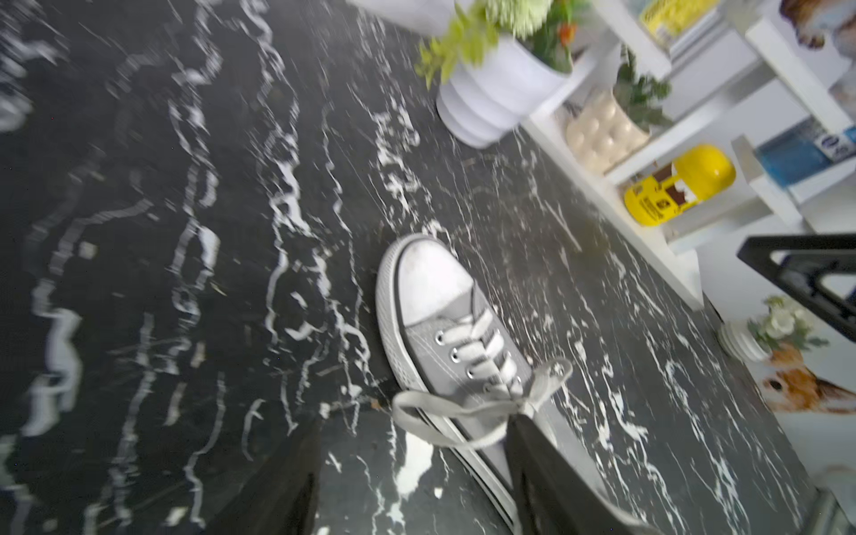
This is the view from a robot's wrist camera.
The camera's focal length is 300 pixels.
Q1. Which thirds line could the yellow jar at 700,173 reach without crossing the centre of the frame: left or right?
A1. right

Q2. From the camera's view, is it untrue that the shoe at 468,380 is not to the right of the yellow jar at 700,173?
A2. no

